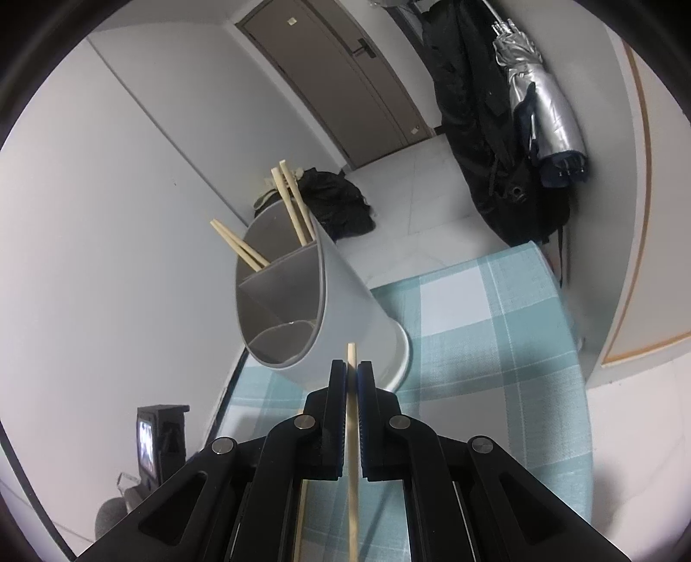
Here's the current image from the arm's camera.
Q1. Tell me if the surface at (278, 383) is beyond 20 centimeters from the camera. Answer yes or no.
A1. yes

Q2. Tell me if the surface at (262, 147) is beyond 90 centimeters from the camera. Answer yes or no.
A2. yes

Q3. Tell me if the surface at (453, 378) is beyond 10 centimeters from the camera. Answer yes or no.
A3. yes

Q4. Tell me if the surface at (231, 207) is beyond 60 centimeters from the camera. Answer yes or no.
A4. yes

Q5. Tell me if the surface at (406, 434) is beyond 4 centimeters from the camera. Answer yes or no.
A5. yes

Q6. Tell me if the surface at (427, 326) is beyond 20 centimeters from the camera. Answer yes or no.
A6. yes

